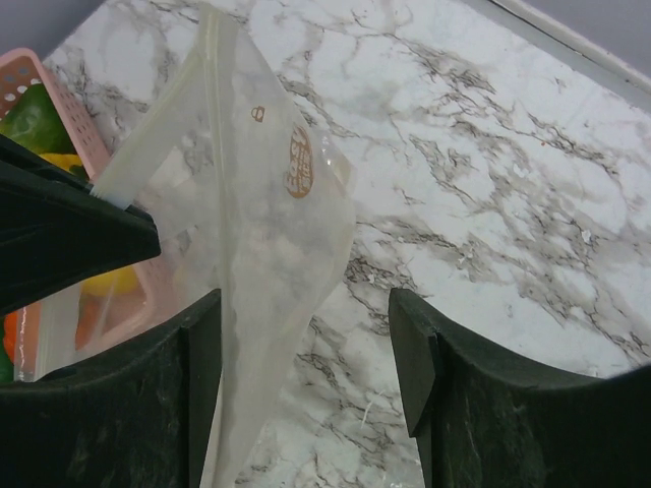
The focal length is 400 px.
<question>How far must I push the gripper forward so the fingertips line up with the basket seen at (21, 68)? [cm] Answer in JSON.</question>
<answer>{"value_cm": 29.5}</answer>
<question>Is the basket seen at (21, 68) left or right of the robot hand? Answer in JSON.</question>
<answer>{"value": "left"}</answer>
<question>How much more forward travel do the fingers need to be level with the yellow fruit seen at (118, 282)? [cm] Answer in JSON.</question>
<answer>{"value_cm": 11.9}</answer>
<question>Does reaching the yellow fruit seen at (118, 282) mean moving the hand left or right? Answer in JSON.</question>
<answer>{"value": "left"}</answer>
